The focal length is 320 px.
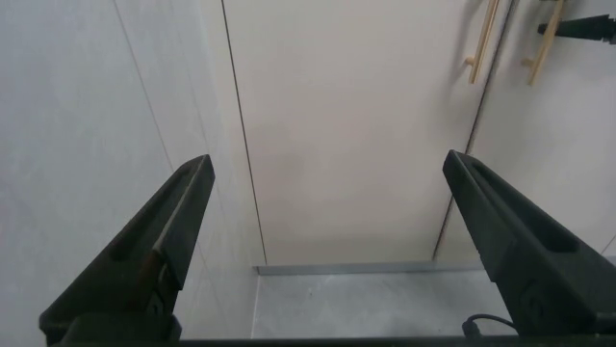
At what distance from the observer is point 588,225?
0.715 m

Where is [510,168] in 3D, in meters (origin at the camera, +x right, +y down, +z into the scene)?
(0.396, -0.019, 0.603)

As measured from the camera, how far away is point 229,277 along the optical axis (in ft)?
1.739

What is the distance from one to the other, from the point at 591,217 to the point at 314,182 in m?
0.643

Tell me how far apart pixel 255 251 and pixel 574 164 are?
0.677m

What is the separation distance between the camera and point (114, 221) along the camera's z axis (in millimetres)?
205

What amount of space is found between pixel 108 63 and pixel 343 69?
0.342 meters

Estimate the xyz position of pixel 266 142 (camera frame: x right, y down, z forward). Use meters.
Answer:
(-0.070, -0.062, 0.544)

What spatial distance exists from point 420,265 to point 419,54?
587mm

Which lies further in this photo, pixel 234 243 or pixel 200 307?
pixel 234 243

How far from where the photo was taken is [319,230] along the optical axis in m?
0.683

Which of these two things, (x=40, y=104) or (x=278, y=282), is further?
(x=278, y=282)

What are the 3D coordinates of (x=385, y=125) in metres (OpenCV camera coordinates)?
(0.134, -0.089, 0.533)

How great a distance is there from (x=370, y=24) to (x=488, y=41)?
17.8 cm

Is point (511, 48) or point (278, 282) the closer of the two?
point (511, 48)

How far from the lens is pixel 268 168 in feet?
1.895

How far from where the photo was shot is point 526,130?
55.5 centimetres

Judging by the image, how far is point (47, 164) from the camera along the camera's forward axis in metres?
0.152

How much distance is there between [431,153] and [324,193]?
212 mm

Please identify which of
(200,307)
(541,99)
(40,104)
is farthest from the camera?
(541,99)

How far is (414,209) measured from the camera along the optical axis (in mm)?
657

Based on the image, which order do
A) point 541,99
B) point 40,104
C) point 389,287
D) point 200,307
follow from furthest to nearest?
1. point 389,287
2. point 541,99
3. point 200,307
4. point 40,104

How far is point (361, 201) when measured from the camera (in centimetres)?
63.6
